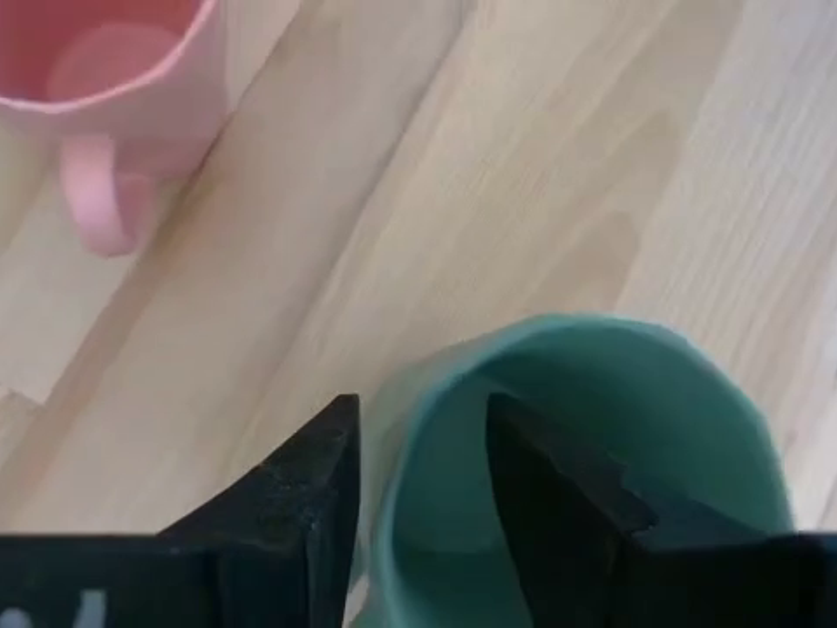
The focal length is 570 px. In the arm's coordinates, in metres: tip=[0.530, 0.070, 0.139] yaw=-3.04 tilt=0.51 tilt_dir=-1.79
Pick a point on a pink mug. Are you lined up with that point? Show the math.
Pink mug: pixel (49, 61)
Spot straight below the gripper: (344, 398)
Error right in the image ≈ -0.119 m
Error up in the image ≈ 0.130 m
Image right, in the arm's axes = (cos(yaw), sin(yaw)) = (cos(-3.04), sin(-3.04)) = (-0.995, -0.101)
Image up, in the arm's axes = (-sin(yaw), cos(yaw)) = (0.101, -0.995)
Move = error right × image right + error up × image up = -0.119 × (-0.995, -0.101) + 0.130 × (0.101, -0.995) = (0.132, -0.117) m
Target = tip + move = (0.530, 0.070) + (0.132, -0.117) = (0.662, -0.047) m
Distance to move = √(0.132² + (-0.117)²) = 0.176 m
Lined up (within 0.02 m)? 0.176 ≥ 0.02, so no
